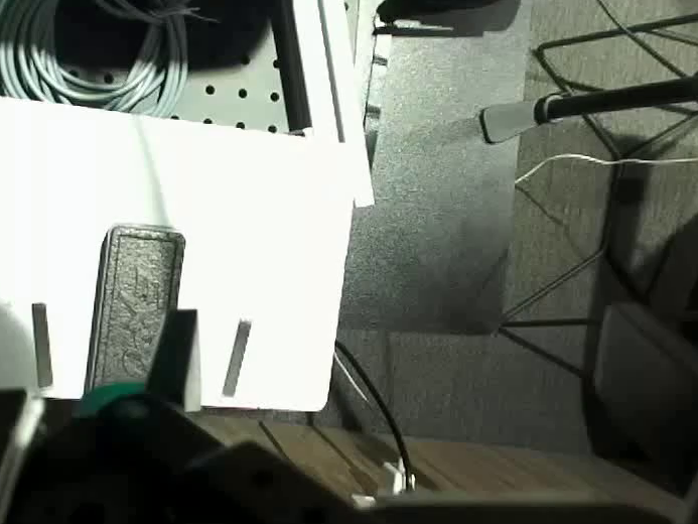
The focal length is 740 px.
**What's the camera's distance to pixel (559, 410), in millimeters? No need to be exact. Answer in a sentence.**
As far as I can tell, pixel (559, 410) is 1466 mm from the camera.

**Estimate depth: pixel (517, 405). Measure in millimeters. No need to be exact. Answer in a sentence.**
The scene depth at pixel (517, 405) is 1438 mm.

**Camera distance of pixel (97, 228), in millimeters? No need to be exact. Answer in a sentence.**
Measured from the camera, pixel (97, 228) is 492 mm away.

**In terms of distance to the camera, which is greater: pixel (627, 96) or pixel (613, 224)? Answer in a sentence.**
Looking at pixel (627, 96) and pixel (613, 224), the one further back is pixel (613, 224).

